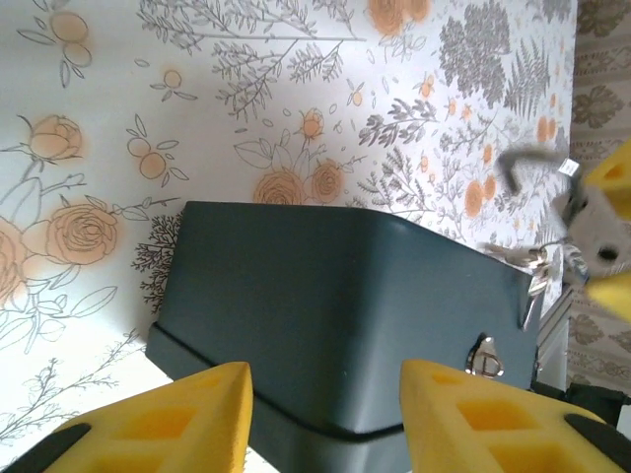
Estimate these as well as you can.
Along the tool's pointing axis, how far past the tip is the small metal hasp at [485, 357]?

The gripper's remaining advance to be level with the small metal hasp at [485, 357] is 4.6 cm.

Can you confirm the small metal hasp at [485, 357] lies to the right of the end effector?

Yes.

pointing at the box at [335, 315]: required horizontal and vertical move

The lateral and vertical move bringing the gripper in line with the box at [335, 315] is 0.3 cm to the right and 0.5 cm up.

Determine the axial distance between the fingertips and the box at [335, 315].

The forward distance from the fingertips along the approach axis to the box at [335, 315] is 1.8 cm.

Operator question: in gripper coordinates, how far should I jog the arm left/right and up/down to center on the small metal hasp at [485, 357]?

Aligning the claw with the small metal hasp at [485, 357] in the end effector's frame takes 6.4 cm to the right and 3.7 cm down.

